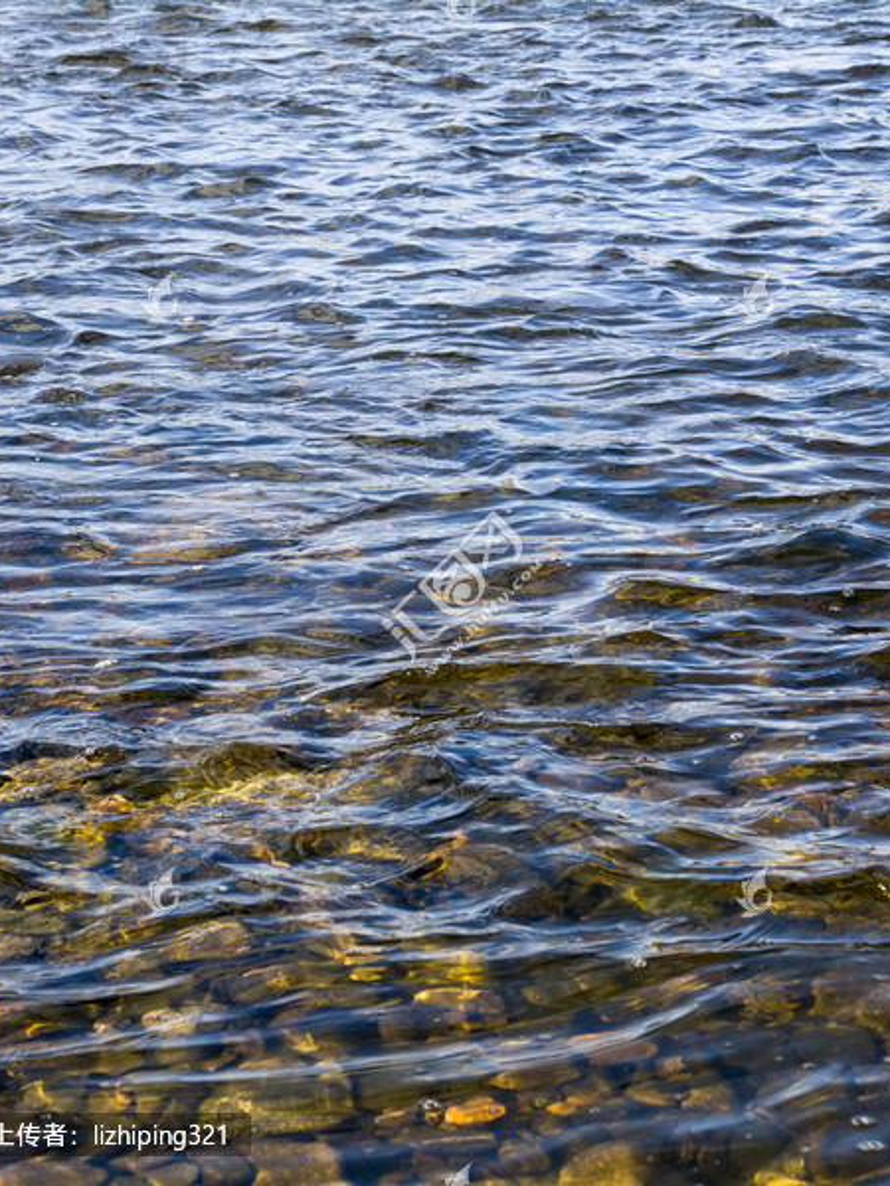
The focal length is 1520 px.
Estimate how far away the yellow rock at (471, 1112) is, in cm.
442.6
